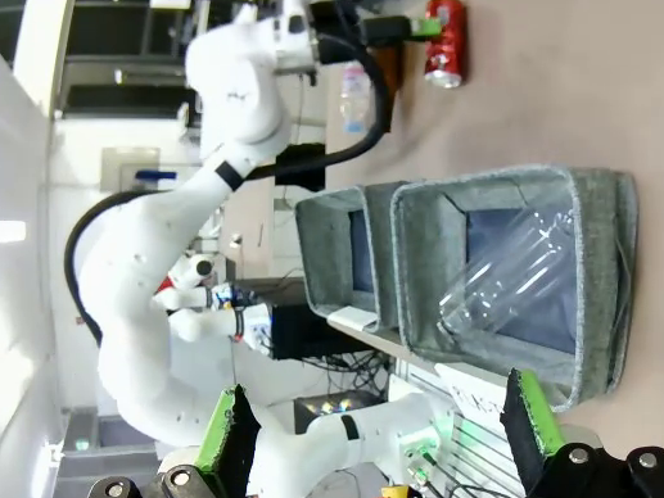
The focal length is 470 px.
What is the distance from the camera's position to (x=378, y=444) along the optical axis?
0.85 metres

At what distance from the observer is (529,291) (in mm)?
490

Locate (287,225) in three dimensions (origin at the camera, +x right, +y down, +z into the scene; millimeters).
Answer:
(-242, -129, 2498)

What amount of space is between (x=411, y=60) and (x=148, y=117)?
17.094 ft

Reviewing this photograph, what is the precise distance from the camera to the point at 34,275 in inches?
163.63

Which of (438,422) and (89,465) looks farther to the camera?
(89,465)

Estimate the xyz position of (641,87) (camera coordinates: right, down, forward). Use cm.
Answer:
(28.7, -15.9, 35.4)

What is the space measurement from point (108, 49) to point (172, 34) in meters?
0.81

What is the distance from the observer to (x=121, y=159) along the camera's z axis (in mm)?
5113

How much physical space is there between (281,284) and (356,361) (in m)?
0.55

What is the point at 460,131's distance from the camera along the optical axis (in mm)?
609

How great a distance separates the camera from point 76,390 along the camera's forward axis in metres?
4.87

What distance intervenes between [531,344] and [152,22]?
5.86 meters

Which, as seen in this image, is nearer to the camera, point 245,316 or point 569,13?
point 569,13

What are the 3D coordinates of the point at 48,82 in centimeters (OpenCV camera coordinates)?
(-317.7, -188.0, 431.0)

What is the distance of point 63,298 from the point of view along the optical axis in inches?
189.59

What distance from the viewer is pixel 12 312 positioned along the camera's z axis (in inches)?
133.62

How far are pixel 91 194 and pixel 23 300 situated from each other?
1.67 metres

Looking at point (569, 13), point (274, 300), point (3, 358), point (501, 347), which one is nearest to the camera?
point (569, 13)

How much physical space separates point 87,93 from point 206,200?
5356mm

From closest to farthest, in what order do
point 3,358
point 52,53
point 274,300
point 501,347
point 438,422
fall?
point 501,347 → point 438,422 → point 274,300 → point 3,358 → point 52,53

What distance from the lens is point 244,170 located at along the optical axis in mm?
641

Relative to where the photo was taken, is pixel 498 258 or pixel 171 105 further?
pixel 171 105
